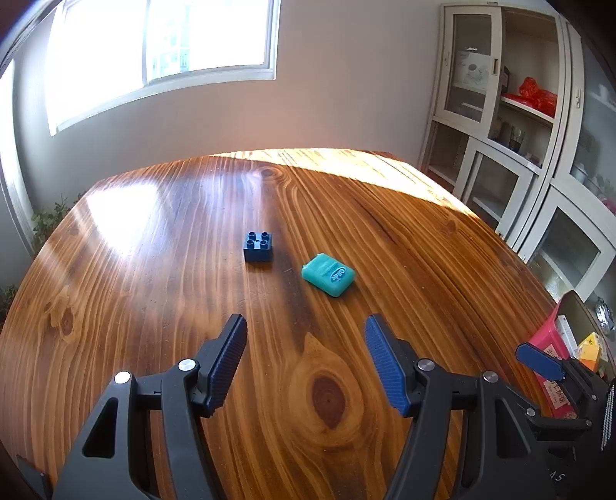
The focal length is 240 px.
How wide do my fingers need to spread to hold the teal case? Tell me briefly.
About 2.0 in, judging by the image.
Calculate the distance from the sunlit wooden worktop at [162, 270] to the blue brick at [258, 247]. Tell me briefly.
Roughly 5.0 in.
